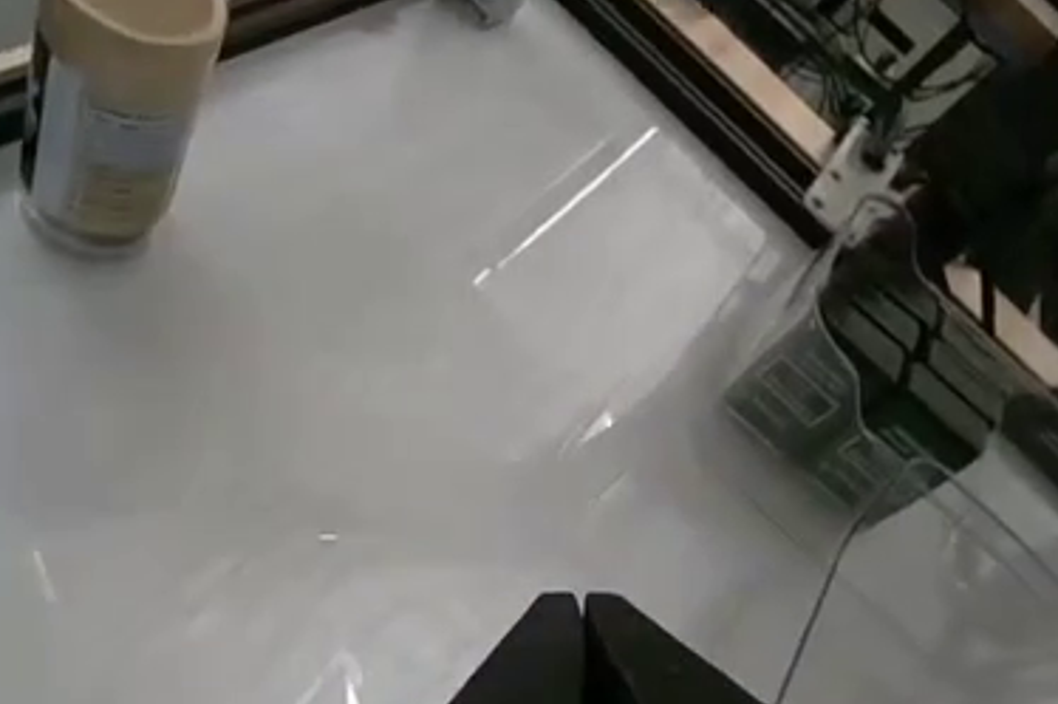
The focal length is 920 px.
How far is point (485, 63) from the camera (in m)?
0.58
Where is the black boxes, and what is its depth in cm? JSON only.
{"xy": [900, 374], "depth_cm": 47.3}
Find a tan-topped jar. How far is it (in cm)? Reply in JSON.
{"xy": [123, 100], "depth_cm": 31.1}
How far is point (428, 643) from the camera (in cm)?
37.0
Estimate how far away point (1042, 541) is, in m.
0.63
